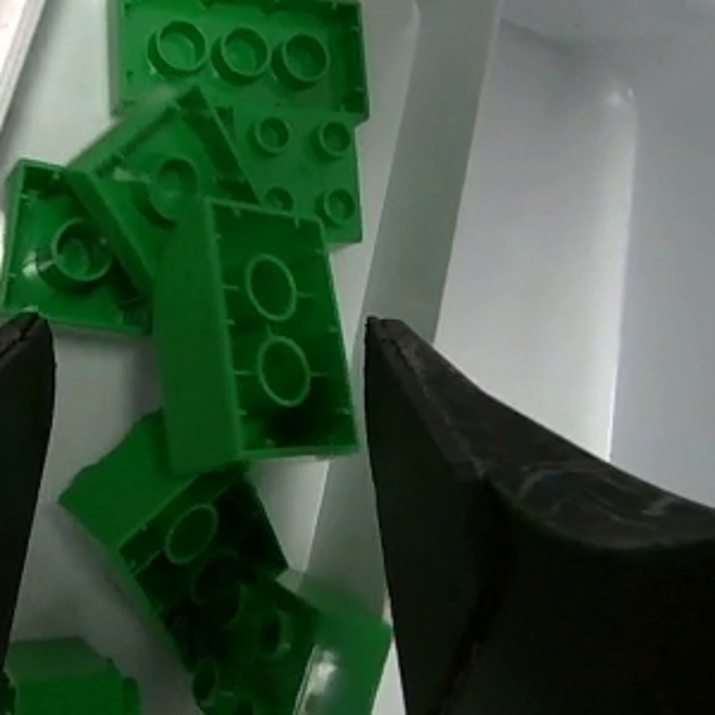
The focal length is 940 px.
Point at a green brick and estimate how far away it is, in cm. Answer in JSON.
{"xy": [244, 306], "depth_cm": 17.3}
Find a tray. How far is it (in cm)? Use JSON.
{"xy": [556, 134], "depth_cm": 27.8}
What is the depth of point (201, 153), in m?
0.204
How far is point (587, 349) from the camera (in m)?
0.268
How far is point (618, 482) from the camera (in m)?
0.082
